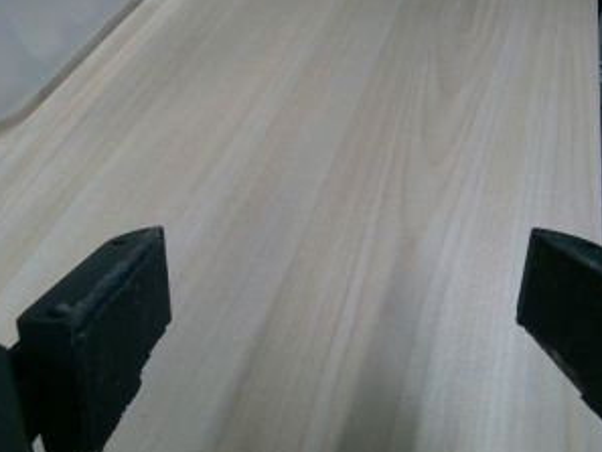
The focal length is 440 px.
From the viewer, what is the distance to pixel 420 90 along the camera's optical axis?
20.1cm

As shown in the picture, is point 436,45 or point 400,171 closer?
point 400,171

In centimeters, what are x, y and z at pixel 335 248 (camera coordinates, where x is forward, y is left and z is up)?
(15.6, -1.2, -0.8)

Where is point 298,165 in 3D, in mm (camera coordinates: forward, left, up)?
(175, 1, 24)

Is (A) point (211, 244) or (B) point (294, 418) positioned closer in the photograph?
(B) point (294, 418)

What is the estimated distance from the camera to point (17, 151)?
0.171m

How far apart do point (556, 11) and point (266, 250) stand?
21.8cm

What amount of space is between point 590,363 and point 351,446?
2.83 inches

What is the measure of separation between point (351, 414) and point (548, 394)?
0.061 meters

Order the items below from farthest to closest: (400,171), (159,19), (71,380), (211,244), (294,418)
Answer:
1. (159,19)
2. (400,171)
3. (211,244)
4. (294,418)
5. (71,380)

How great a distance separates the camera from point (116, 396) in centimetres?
7.3

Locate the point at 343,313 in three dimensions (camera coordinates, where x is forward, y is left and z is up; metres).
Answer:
(0.144, -0.014, -0.029)

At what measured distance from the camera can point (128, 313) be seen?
0.073m

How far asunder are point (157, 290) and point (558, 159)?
0.572 feet

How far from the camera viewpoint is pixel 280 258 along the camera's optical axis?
0.504 ft

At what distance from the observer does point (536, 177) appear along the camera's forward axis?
179 millimetres

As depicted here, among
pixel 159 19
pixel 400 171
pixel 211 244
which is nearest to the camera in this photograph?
pixel 211 244

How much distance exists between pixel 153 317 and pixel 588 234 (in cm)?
16.1

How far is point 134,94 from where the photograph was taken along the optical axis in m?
0.190

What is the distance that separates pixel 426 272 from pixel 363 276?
0.022 m

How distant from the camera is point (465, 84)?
0.205 meters

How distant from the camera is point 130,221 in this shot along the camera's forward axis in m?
0.158
